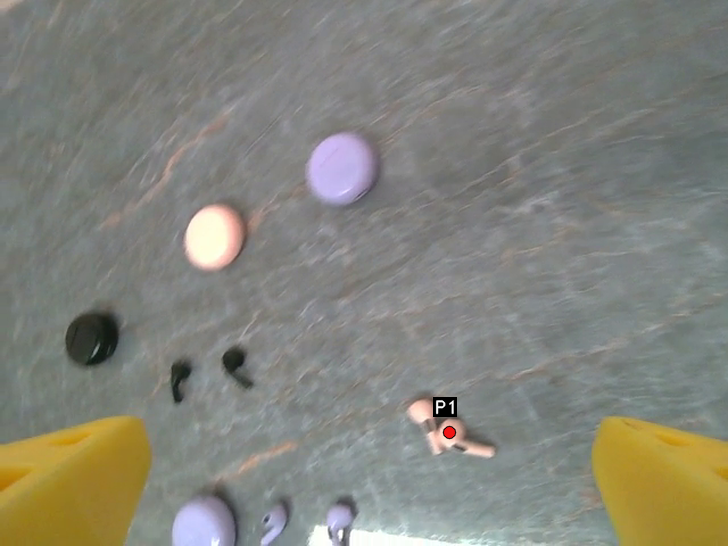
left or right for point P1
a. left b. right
b
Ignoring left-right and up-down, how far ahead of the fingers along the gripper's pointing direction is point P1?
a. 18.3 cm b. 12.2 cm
b
